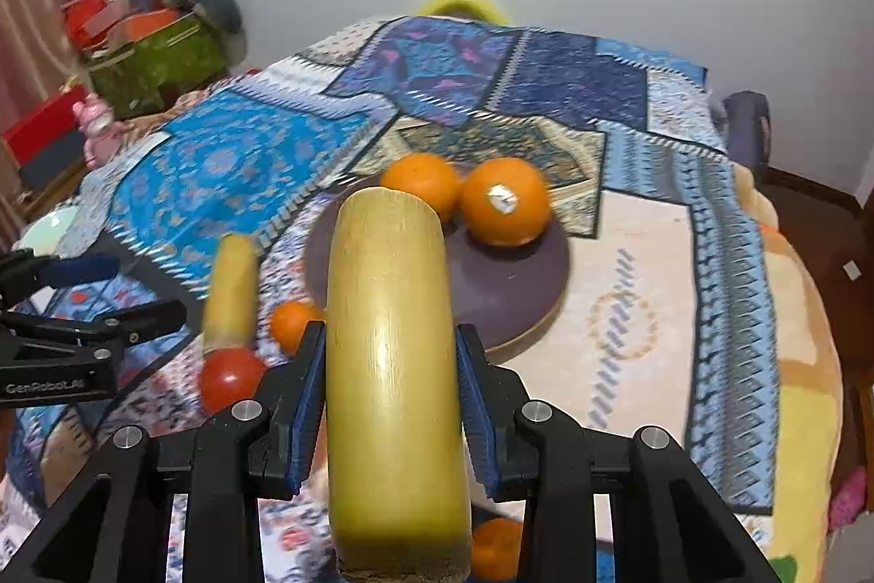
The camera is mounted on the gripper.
1. In the photo, does the red tomato at (230, 375) lie right or left of the brown plate at (508, 293)?
left
2. Camera directions only: what left/right, up/down and forward/back move takes the red tomato at (230, 375) to the small orange at (504, 202)? Give it in millimeters. Roughly is fine.
163 millimeters to the right, 99 millimeters up and 57 millimeters forward
3. Is the small orange at (504, 202) too wide to be grasped by fingers that can open only to 100 millimeters? Write 1 for yes and 0 for no.
0
